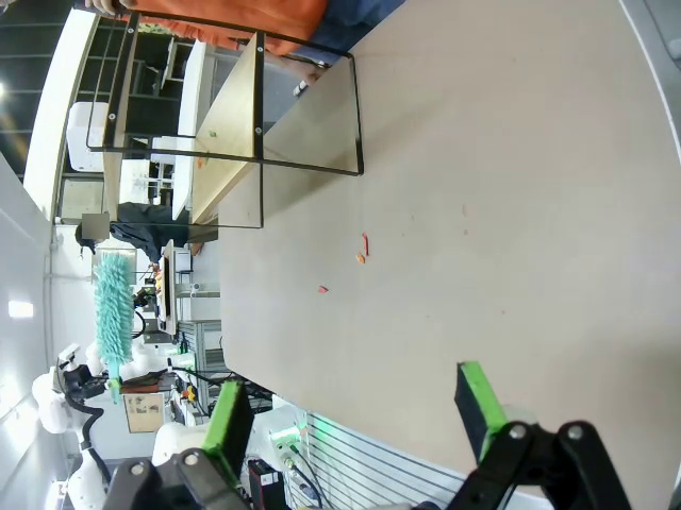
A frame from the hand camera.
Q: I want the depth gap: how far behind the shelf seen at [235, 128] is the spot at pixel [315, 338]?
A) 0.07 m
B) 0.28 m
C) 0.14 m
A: C
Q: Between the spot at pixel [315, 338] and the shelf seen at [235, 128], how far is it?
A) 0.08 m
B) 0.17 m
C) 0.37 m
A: C
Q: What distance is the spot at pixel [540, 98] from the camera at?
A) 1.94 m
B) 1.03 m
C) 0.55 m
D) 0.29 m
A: D
